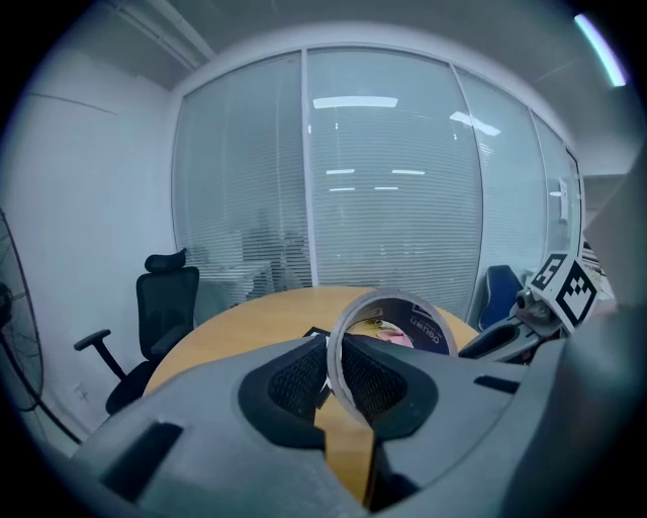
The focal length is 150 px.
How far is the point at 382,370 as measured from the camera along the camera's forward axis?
0.062m

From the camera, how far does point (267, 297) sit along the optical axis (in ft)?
2.338

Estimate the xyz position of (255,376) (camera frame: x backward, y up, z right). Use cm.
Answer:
(-5.0, -4.8, -2.9)

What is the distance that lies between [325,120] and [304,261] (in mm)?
795

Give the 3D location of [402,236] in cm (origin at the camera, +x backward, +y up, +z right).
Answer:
(-76.9, 12.5, 40.9)

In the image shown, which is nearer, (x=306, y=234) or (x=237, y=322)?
(x=237, y=322)

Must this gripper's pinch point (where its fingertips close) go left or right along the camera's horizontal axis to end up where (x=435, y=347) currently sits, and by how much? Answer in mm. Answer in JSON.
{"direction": "right", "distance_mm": 85}

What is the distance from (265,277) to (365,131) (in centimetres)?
101.2

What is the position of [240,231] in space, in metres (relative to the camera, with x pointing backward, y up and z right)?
(-0.840, 0.170, -0.519)

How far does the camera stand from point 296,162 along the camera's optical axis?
736 mm

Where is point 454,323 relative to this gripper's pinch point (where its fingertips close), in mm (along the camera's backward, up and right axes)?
(-308, -169, 435)

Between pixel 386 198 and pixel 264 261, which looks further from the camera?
pixel 264 261

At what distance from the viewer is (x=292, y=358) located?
0.226 feet

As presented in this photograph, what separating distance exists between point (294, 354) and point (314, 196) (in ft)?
2.572

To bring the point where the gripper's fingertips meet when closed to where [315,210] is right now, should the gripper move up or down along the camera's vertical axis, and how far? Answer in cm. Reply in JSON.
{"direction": "up", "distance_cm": 30.7}

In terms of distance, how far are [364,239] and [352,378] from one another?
2.459 ft

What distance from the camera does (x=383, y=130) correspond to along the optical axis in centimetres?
65.1

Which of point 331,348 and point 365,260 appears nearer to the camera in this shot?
point 331,348

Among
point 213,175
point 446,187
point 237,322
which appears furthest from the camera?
point 213,175

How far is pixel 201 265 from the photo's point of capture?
909mm

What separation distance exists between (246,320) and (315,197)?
2.140 ft

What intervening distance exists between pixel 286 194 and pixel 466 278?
4.032 ft

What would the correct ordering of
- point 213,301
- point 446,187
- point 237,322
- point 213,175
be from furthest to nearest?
point 213,301 → point 213,175 → point 446,187 → point 237,322

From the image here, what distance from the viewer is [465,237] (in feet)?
2.423

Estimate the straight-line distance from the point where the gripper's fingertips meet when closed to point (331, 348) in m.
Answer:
0.016

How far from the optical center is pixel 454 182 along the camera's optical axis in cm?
67.6

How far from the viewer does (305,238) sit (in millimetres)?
821
